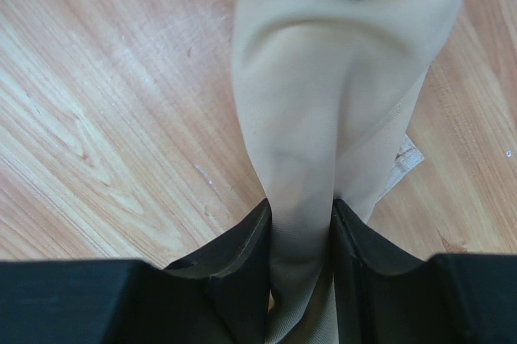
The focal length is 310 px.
what depth is the cloth near (332, 56) at
(in inches)
Answer:
4.7 inches
left or right of the jaws: the cloth near (332, 56)
Answer:
right
